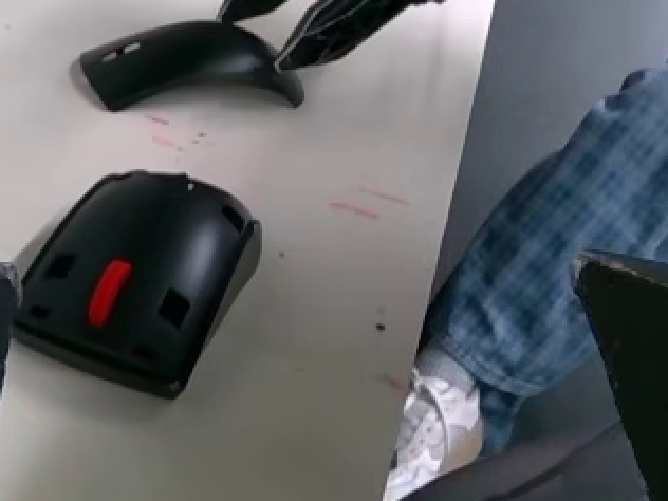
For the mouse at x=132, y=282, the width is 5.7 centimetres.
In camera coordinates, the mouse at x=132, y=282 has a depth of 23.5 centimetres.
